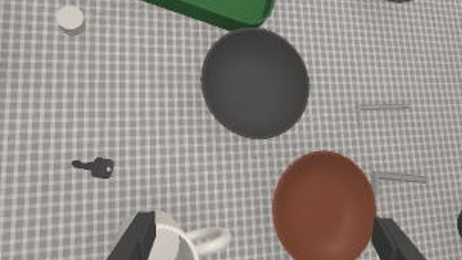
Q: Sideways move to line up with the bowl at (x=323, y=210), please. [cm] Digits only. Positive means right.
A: 8.2
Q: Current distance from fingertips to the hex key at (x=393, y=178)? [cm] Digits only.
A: 34.9
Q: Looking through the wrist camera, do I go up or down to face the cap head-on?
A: up
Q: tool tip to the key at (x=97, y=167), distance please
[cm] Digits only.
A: 26.0
